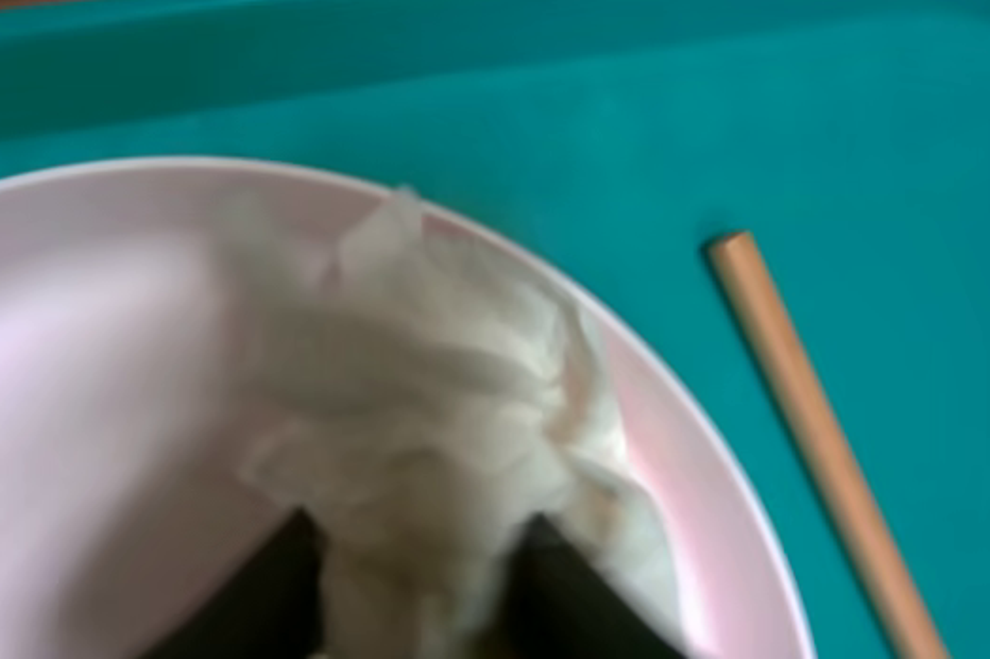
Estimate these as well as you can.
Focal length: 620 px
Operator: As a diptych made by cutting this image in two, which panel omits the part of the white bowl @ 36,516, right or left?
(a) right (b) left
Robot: a
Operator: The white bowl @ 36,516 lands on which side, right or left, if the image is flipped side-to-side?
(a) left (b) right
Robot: b
